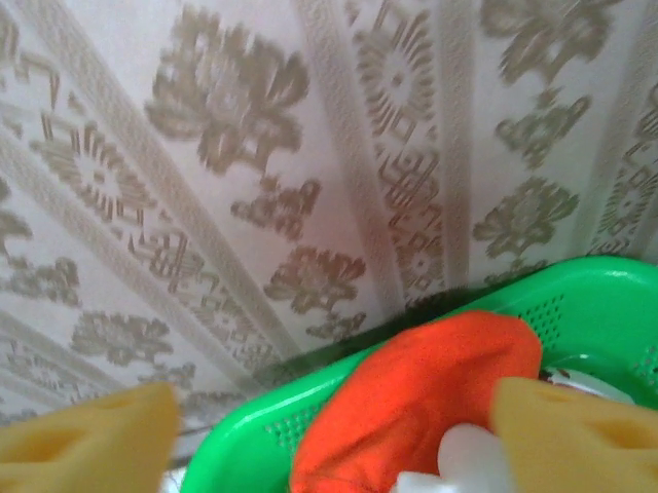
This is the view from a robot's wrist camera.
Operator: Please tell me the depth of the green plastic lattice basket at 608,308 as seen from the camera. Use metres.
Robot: Around 0.300 m
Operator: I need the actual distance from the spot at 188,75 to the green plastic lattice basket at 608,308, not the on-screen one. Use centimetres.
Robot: Around 32.2 cm
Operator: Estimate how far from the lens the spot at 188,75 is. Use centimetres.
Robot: Around 15.7 cm
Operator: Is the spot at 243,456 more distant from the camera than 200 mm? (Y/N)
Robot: Y
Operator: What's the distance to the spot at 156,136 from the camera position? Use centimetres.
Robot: Around 17.2 cm
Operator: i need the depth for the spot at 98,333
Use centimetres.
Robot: Around 26.5 cm
